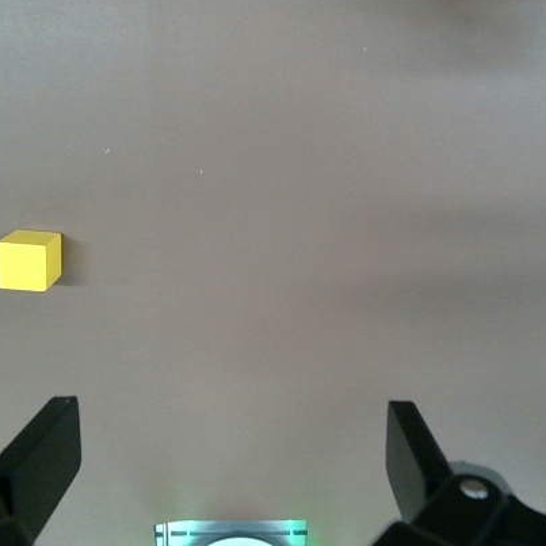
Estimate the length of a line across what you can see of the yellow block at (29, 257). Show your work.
Physical span ≈ 6.4 cm
Opposite edges: (29, 231), (29, 290)
Span in pixels = 290 − 231 = 59 px
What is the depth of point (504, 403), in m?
0.64
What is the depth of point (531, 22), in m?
0.53
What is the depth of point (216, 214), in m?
0.57
